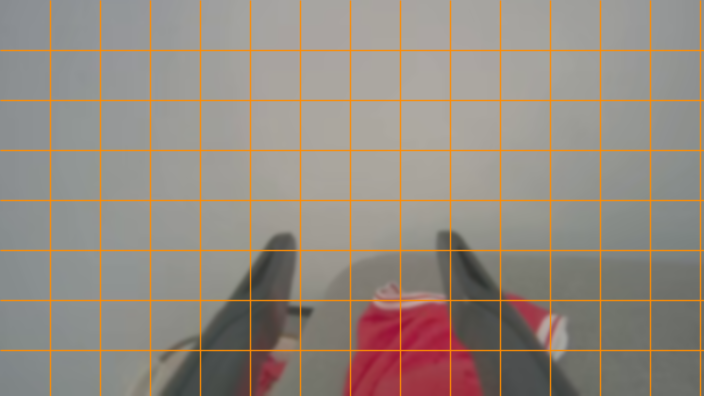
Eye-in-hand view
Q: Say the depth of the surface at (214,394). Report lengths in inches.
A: around 2.4 inches
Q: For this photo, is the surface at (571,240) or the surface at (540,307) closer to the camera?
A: the surface at (540,307)
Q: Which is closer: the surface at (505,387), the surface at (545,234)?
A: the surface at (505,387)
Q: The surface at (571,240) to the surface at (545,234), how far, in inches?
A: around 1.7 inches
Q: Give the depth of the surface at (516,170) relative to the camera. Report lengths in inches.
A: around 21.0 inches
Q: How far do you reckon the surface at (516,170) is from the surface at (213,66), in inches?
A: around 19.4 inches
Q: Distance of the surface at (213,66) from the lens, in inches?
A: around 22.1 inches
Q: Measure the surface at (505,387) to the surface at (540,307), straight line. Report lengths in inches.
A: around 13.9 inches
